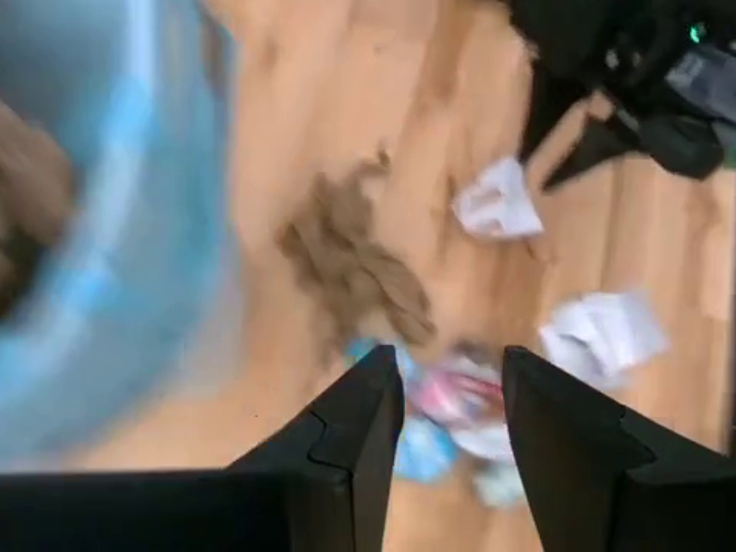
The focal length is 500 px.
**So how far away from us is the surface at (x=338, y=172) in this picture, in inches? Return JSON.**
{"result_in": 18.2}

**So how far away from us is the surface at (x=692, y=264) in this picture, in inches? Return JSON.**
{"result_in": 18.1}

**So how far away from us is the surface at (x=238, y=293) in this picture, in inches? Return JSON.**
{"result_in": 16.8}

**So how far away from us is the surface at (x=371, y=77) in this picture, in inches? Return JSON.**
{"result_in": 19.4}

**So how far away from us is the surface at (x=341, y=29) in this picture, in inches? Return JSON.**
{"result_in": 19.9}

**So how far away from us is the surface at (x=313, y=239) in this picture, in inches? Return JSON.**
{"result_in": 17.4}

